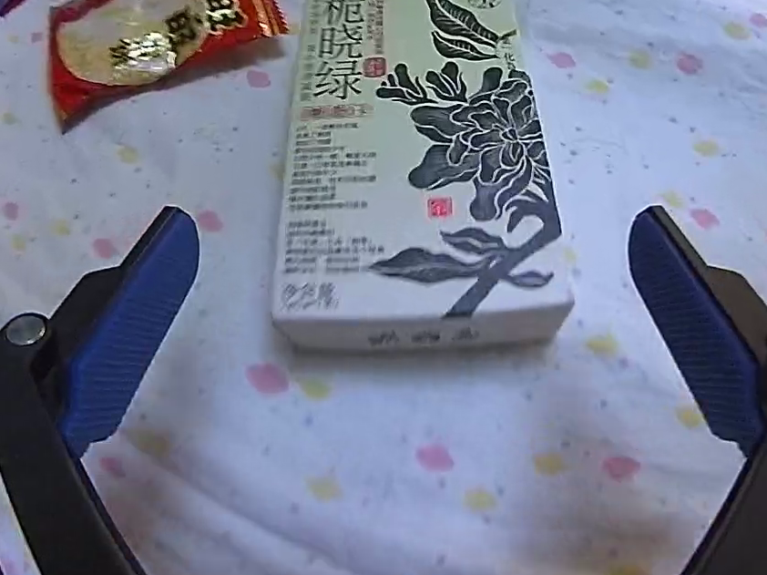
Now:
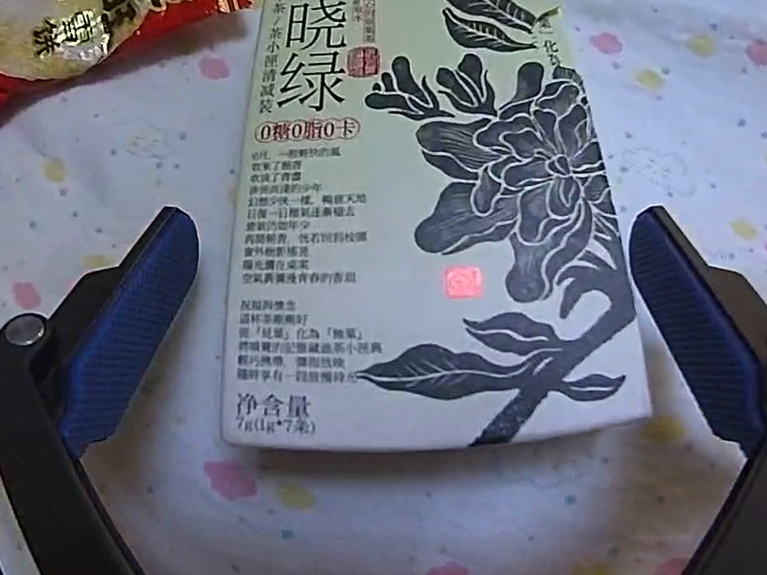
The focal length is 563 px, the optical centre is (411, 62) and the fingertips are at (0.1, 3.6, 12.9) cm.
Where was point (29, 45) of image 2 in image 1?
[107, 58]
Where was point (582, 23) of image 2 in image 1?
[543, 45]
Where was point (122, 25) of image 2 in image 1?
[185, 44]
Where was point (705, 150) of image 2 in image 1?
[641, 141]
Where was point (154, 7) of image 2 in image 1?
[212, 32]
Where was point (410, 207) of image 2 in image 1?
[405, 160]
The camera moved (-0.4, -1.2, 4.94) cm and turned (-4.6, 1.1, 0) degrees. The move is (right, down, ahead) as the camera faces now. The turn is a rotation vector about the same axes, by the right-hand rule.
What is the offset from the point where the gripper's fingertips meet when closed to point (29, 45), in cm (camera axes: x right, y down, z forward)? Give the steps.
Match in image 1: (107, 58)
Lens distortion: too large to triangulate
Depth by eye ≈ 14.7 cm
Right of the camera ≈ -12.0 cm
Down from the camera ≈ -0.5 cm
From the fingertips = (right, down, depth) - fingertips = (-12.0, -0.5, 14.7) - (0.1, 3.6, 12.9) = (-12.1, -4.1, 1.8) cm
Would the fingertips close on that exact spot? no
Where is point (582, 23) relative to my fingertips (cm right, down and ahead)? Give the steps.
Match in image 1: (543, 45)
Lens distortion: small
Without the rotation = (543, 45) rotated by (4.6, -1.1, 0) degrees = (532, 0)
Shift in x = 532 - 582 = -50 px
Pixels from centre = 532 - 411 = 121 px
Depth = (focal length * move right - pixels from centre * move ahead) / shift = (563 * (-0.4) - 121 * 4.94) / (-50) = (-225.2 - 597.74) / (-50) = -822.94 / (-50) = 16.5 cm
Right of the camera ≈ 5.2 cm
Down from the camera ≈ -1.2 cm
From the fingertips = (right, down, depth) - fingertips = (5.2, -1.2, 16.5) - (0.1, 3.6, 12.9) = (5.1, -4.8, 3.6) cm
Would the fingertips close on that exact spot? no
